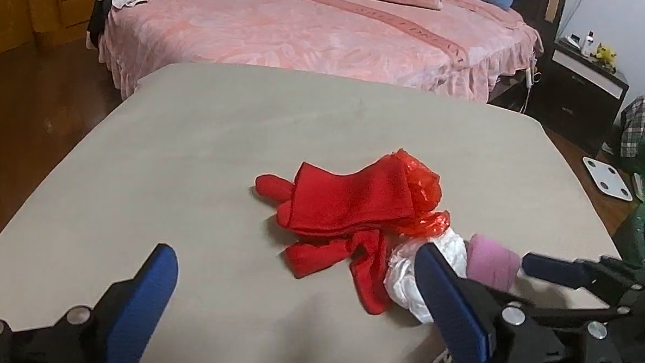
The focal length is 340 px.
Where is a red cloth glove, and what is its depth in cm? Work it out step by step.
Position in the image: (343, 206)
Endpoints: (281, 203), (410, 191)
Span in the image = √((410 - 281)² + (203 - 191)²) = 130 px
True span ≈ 8.5 cm
Distance = focal length · true span / span in the image = 340 · 8.5 / 130 = 22.2 cm
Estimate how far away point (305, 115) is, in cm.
36.3
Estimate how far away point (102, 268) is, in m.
0.193
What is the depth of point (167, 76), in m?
0.433
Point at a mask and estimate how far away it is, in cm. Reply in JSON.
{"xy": [493, 261], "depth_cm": 19.4}
